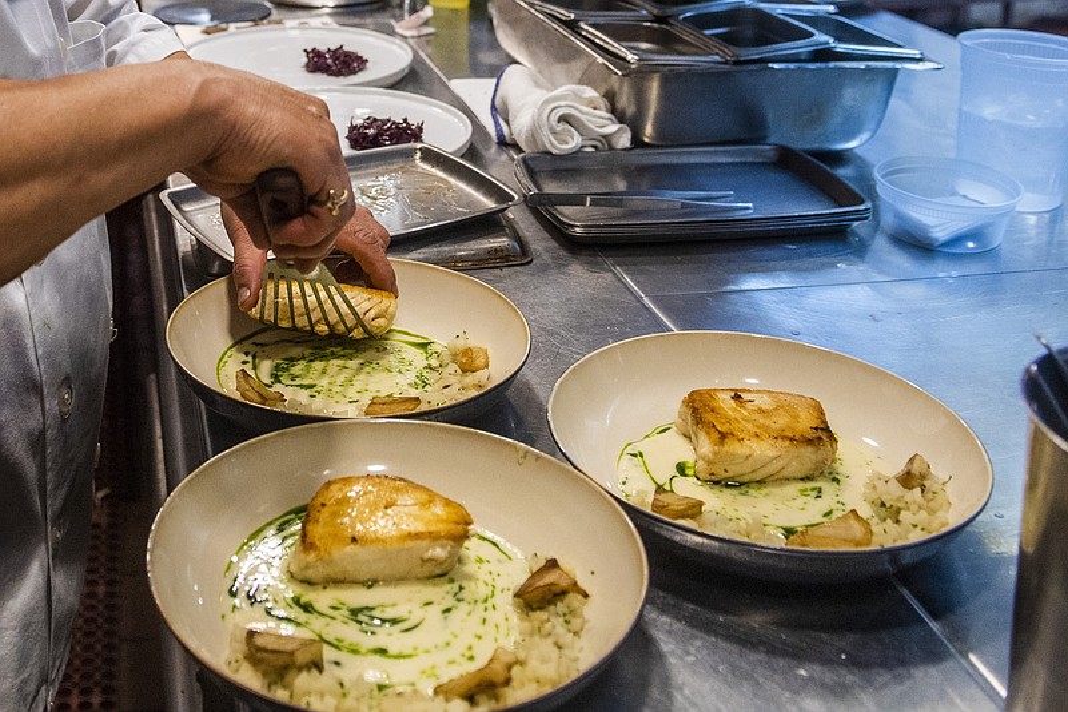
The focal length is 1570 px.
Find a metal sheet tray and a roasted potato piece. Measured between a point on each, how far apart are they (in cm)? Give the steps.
Metal sheet tray: pixel (379, 189), depth: about 130.6 cm
Roasted potato piece: pixel (481, 677), depth: about 78.1 cm
Offset across the image: about 31.5 cm
Depth offset = 130.6 - 78.1 = 52.5 cm
Straight-line distance = sqrt(offset across the image^2 + depth offset^2) = sqrt(31.5^2 + 52.5^2) = 61.2 cm
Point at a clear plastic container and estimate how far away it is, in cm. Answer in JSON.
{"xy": [945, 203], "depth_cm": 127.7}
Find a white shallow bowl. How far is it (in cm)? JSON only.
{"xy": [419, 457], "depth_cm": 91.1}
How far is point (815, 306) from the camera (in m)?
1.192
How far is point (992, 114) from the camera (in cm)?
139.0
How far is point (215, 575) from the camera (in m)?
0.844
